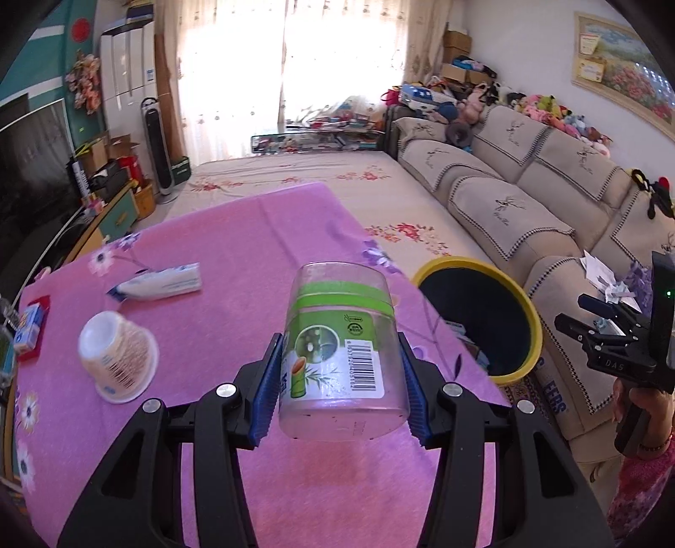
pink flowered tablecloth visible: Yes
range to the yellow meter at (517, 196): Not in the image
